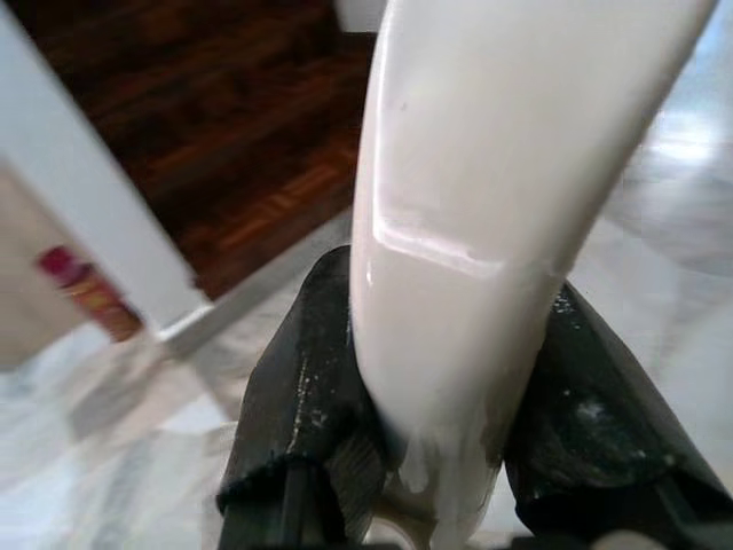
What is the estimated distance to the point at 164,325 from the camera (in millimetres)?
1106

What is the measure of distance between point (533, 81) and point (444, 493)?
59 millimetres

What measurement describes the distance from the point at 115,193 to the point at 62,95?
191mm

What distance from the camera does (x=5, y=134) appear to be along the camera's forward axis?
2.712 feet

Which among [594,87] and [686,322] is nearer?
[594,87]

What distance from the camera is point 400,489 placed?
0.214ft

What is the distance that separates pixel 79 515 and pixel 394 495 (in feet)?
3.695

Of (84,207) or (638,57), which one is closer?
(638,57)

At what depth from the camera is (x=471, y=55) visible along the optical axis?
0.066 meters

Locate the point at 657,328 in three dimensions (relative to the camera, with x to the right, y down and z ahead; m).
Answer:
(0.541, 0.111, 0.864)

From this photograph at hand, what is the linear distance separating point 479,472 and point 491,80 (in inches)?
2.16

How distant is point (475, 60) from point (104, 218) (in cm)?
103.0

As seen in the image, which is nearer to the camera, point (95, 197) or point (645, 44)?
point (645, 44)

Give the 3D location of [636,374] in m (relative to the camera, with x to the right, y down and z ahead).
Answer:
(0.040, 0.016, 0.068)

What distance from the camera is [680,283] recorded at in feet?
3.002

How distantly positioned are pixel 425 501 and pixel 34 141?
1.030 m

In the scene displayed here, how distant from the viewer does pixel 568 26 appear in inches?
2.41

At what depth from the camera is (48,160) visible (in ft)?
2.834

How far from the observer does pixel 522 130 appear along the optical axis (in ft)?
0.215

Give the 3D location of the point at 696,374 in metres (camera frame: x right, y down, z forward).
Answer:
(0.565, 0.181, 0.797)

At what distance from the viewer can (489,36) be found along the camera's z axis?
64 millimetres
